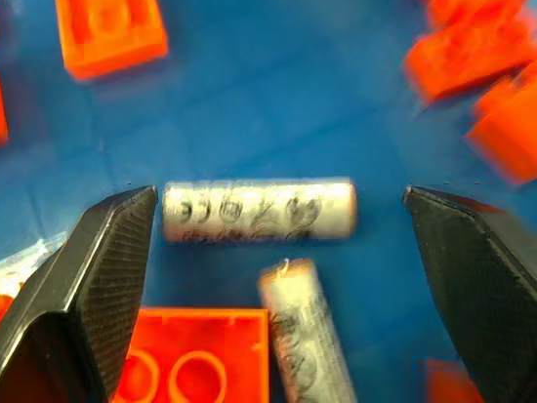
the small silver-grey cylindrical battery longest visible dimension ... 5 centimeters
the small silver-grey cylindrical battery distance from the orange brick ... 4 centimeters
